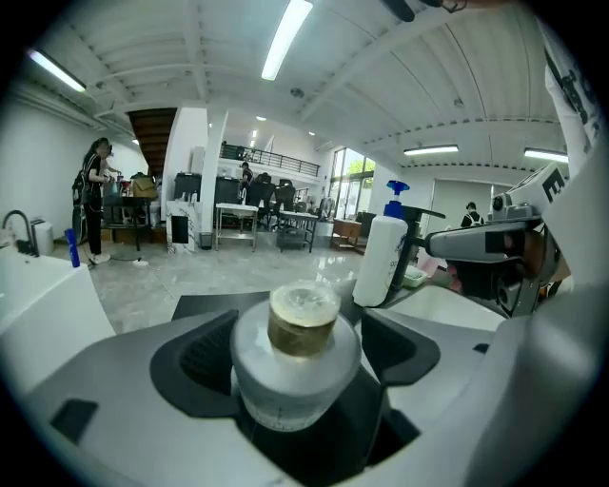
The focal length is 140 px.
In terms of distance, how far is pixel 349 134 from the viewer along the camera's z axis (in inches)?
124.80

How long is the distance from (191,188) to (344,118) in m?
3.562

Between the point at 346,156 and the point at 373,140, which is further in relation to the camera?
the point at 346,156

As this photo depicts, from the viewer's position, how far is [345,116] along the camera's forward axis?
2.460 meters

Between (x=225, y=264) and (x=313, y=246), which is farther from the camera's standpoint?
(x=313, y=246)

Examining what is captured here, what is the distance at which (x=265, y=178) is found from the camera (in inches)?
113.06

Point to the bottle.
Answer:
[302,357]

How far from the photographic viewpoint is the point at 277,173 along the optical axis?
7.819 m

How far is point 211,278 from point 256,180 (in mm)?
2126

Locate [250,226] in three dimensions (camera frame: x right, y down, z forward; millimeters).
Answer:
(-1313, -359, 3358)

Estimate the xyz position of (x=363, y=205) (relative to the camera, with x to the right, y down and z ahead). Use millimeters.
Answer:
(2645, -1603, 6081)

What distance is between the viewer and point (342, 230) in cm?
360.4

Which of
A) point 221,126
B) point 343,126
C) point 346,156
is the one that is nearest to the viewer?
point 221,126

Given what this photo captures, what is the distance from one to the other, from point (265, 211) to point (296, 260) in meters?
1.305

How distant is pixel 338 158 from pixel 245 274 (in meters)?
7.393

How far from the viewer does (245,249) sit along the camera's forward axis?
286.3 cm

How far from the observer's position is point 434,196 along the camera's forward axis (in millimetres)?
3635

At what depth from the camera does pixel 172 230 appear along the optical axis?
6.216 ft
